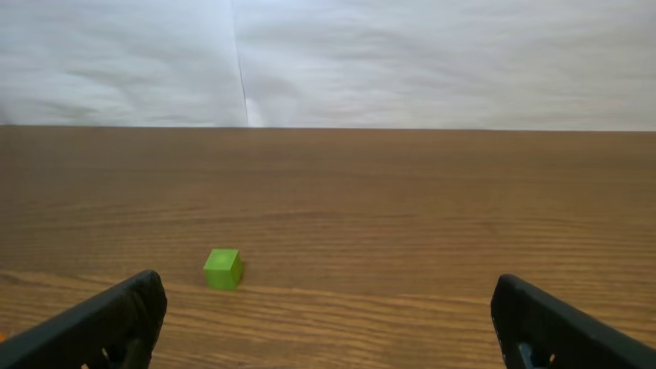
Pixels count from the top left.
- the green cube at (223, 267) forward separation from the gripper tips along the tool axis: 16.4 cm.
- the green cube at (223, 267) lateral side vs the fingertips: Left.
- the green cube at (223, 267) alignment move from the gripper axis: Left 9.8 cm, down 13.8 cm.
